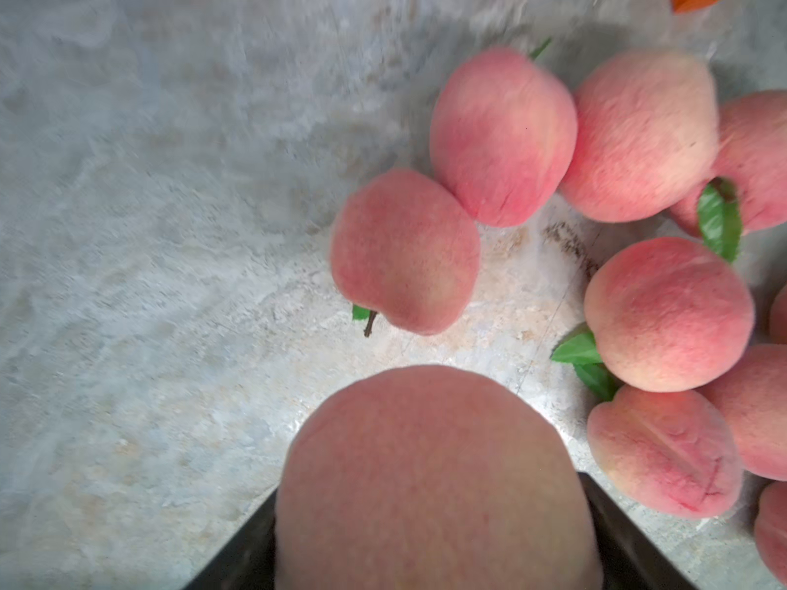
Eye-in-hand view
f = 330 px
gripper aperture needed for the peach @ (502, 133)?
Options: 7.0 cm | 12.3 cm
7.0 cm
